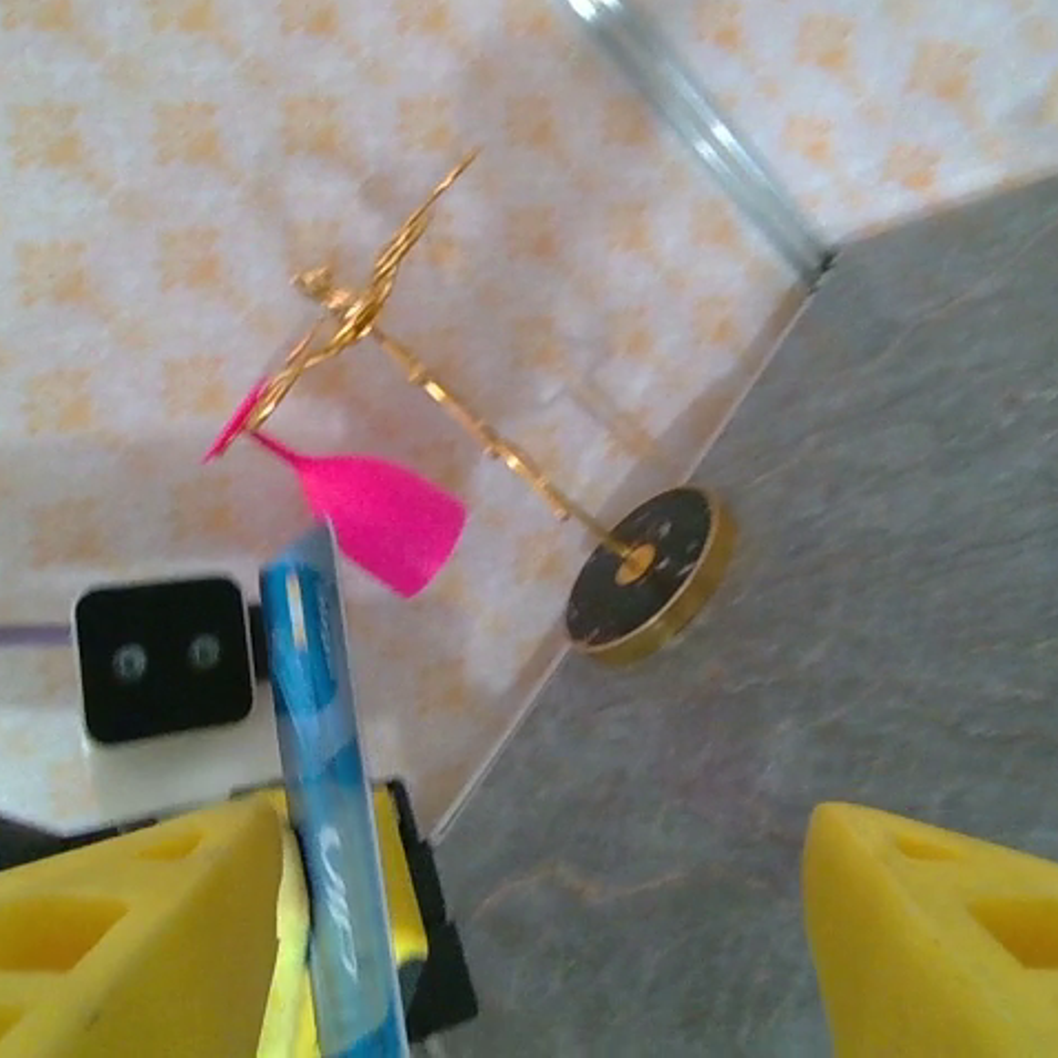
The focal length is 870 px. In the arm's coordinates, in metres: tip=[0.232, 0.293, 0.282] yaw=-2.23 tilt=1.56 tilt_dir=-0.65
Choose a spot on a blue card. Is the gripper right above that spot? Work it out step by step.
Blue card: at (324, 817)
Where the gripper would land: below the picture
Offset right in the picture ≈ -0.044 m
Offset up in the picture ≈ 0.031 m
Picture right, in the arm's axes = (cos(yaw), sin(yaw)) = (cos(-2.23), sin(-2.23)) = (-0.612, -0.790)
Picture up, in the arm's axes = (-sin(yaw), cos(yaw)) = (0.790, -0.612)
Move = offset right × picture right + offset up × picture up = -0.044 × (-0.612, -0.790) + 0.031 × (0.790, -0.612) = (0.051, 0.016) m
New position = tip + move = (0.232, 0.293) + (0.051, 0.016) = (0.283, 0.309) m
Length of the move = √(0.051² + 0.016²) = 0.053 m
Lined up (within 0.02 m)? 0.053 ≥ 0.02, so no
